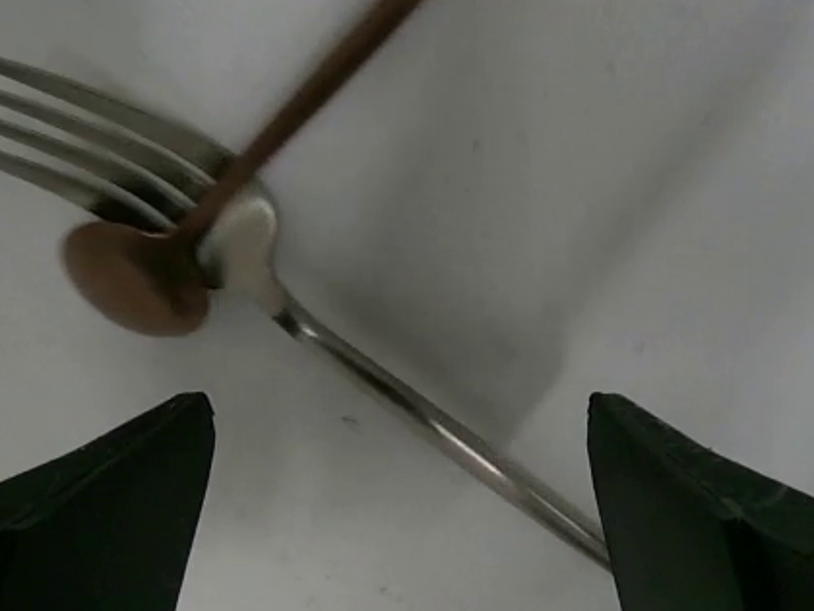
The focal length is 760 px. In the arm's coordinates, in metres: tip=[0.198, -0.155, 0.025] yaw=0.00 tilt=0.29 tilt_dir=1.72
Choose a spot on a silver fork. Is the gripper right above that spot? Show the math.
Silver fork: at (136, 165)
Where the gripper would land: (398, 370)
Offset right in the picture ~ -0.044 m
Offset up in the picture ~ 0.047 m
Picture right, in the arm's axes = (cos(yaw), sin(yaw)) = (cos(0.00), sin(0.00)) = (1.000, 0.000)
Picture up, in the arm's axes = (-sin(yaw), cos(yaw)) = (0.000, 1.000)
Move = offset right * picture right + offset up * picture up = -0.044 * (1.000, 0.000) + 0.047 * (0.000, 1.000) = (-0.044, 0.047) m
Target = tip + move = (0.198, -0.155) + (-0.044, 0.047) = (0.154, -0.108) m
Length of the move = sqrt((-0.044)**2 + 0.047**2) = 0.064 m
Lined up (within 0.02 m)? 0.064 >= 0.02, so no
